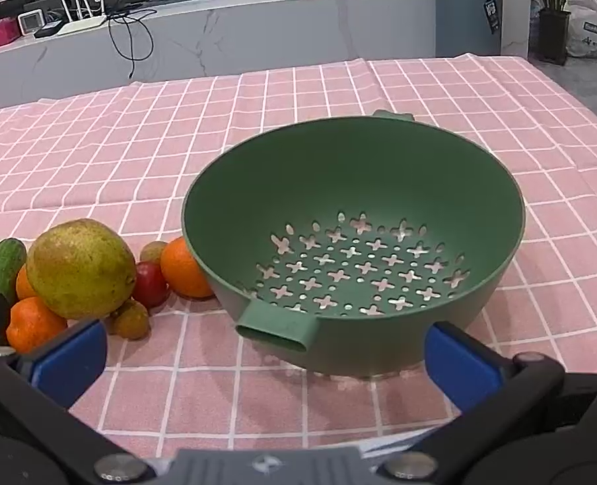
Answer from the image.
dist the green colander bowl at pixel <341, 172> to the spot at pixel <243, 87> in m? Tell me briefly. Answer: About 0.370 m, straight-line.
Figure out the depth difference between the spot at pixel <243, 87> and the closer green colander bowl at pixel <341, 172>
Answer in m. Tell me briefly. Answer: Just about 0.310 m.
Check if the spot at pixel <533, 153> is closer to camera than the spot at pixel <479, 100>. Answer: yes
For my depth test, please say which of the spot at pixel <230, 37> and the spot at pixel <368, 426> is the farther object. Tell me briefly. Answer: The spot at pixel <230, 37>, I'd say.
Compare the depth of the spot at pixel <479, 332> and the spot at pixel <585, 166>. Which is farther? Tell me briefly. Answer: Probably the spot at pixel <585, 166>.
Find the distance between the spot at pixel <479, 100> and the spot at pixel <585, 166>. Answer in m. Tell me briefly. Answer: Roughly 0.187 m in a straight line.
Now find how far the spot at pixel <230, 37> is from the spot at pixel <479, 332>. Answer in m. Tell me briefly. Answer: Approximately 1.667 m.
